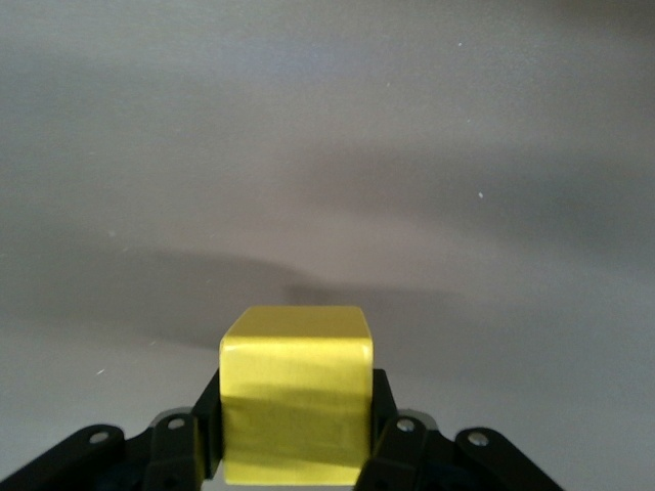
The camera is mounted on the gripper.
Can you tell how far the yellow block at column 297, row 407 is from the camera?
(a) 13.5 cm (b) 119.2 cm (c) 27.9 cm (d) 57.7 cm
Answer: a
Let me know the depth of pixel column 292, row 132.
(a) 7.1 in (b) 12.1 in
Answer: a
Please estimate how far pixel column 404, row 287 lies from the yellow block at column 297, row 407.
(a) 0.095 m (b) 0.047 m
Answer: a
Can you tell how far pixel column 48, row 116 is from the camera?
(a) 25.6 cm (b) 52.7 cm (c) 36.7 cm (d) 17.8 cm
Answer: d
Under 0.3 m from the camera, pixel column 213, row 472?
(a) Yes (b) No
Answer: a
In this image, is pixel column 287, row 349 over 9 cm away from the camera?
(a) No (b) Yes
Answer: b
